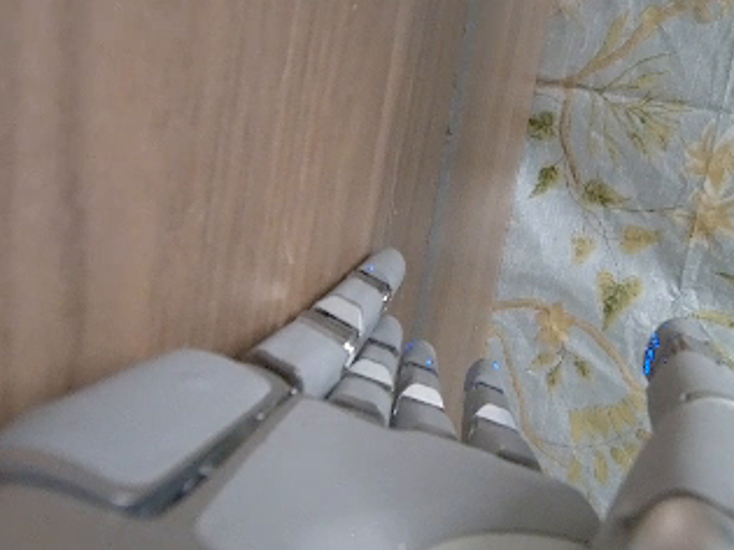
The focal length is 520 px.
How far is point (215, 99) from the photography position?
0.388ft

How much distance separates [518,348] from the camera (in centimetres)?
52.1

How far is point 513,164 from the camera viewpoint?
1.527ft

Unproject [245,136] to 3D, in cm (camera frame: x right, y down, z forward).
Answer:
(-2.6, -2.9, 12.8)

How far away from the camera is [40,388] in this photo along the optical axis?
95 mm

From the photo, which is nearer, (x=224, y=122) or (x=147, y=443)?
(x=147, y=443)

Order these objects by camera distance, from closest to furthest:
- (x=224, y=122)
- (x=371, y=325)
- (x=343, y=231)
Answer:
1. (x=224, y=122)
2. (x=371, y=325)
3. (x=343, y=231)

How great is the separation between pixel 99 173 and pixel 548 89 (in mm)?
480

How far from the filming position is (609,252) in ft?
1.577

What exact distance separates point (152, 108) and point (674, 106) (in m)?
0.476

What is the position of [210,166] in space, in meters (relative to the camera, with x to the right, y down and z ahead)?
(-0.031, -0.021, 0.120)

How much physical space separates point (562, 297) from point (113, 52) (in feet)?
1.551

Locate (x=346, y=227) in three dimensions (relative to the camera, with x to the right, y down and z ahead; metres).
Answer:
(-0.005, -0.015, 0.181)

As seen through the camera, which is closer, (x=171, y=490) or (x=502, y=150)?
(x=171, y=490)

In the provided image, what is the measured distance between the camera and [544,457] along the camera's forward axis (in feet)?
1.701

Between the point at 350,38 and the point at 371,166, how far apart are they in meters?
0.041

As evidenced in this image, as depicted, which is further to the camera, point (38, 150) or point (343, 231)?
point (343, 231)

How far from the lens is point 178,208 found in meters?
0.115

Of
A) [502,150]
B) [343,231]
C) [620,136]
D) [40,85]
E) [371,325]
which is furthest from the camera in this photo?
[620,136]

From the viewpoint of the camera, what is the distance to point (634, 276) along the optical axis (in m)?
0.471

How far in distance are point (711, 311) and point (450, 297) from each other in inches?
11.71

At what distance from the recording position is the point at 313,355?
12.3 cm

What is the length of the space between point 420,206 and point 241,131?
0.134 metres
